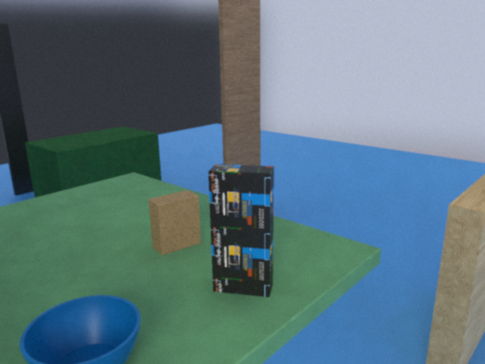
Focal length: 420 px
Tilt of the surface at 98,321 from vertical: 25 degrees
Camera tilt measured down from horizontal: 18 degrees
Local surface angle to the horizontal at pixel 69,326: 65 degrees
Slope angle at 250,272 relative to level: 90 degrees
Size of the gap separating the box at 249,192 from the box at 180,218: 117 mm
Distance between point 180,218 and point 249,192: 200 mm
